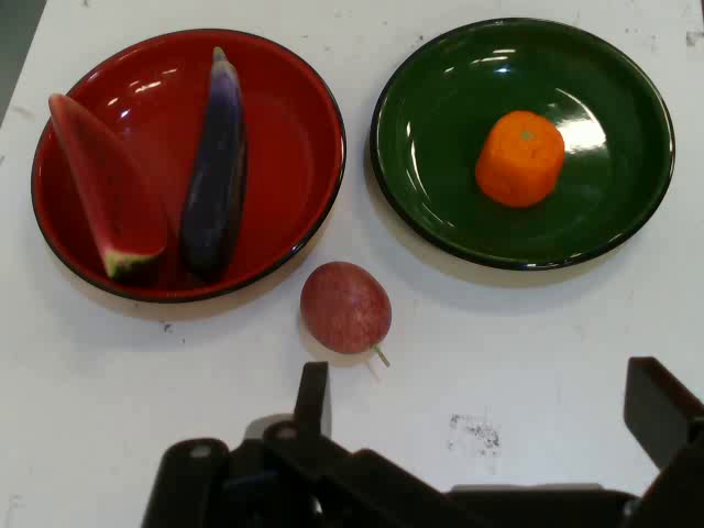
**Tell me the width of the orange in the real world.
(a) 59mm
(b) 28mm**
(a) 59mm

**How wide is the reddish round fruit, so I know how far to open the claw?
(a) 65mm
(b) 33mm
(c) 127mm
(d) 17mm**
(a) 65mm

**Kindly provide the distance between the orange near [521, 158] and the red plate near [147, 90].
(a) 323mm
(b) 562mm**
(a) 323mm

